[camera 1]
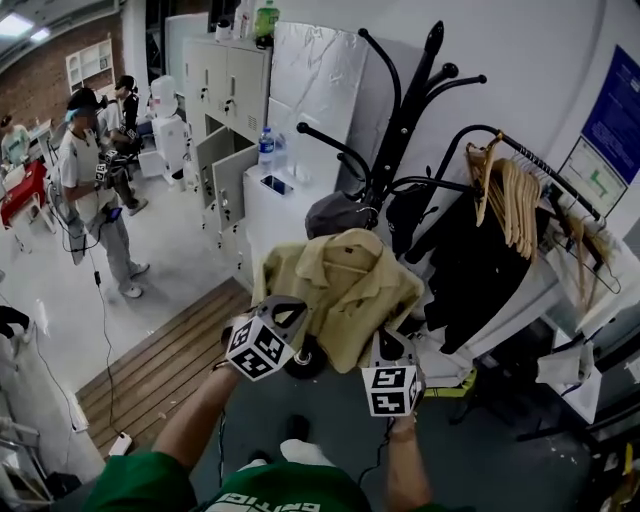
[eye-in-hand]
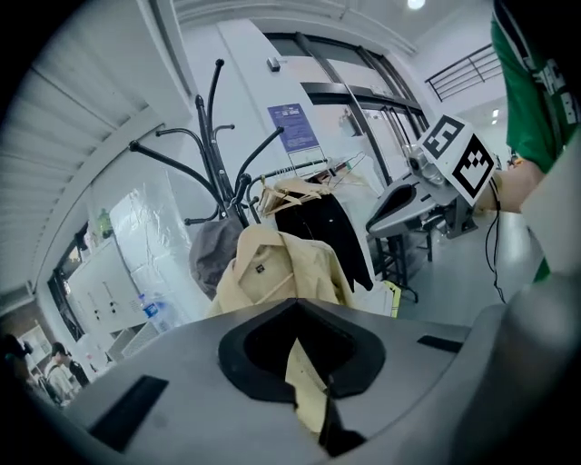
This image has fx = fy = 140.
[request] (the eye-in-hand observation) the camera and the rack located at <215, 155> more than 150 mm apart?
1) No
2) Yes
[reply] 2) Yes
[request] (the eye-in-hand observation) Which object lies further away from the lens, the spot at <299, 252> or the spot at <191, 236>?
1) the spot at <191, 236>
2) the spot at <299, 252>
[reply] 1) the spot at <191, 236>
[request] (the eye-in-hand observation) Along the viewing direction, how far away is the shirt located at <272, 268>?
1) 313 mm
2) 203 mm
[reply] 1) 313 mm
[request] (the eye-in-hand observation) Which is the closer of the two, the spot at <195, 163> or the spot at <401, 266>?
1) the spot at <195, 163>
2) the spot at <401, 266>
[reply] 1) the spot at <195, 163>
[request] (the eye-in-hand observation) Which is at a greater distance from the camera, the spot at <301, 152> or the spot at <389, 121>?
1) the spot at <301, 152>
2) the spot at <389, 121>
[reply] 2) the spot at <389, 121>
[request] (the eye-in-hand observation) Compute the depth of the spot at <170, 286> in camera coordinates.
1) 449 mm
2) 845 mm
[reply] 1) 449 mm
